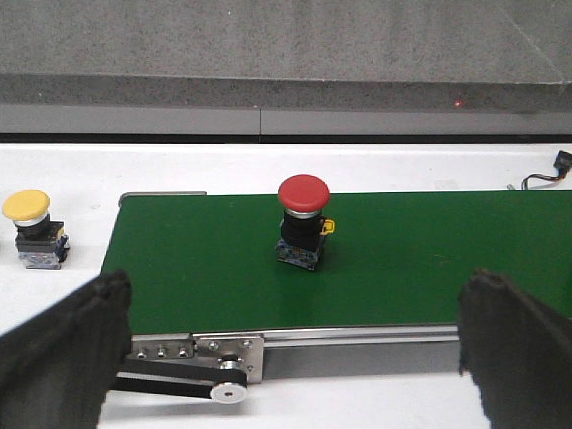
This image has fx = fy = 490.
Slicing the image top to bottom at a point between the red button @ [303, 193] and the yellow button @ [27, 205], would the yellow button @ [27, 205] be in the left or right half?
left
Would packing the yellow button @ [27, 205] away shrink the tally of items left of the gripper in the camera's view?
yes
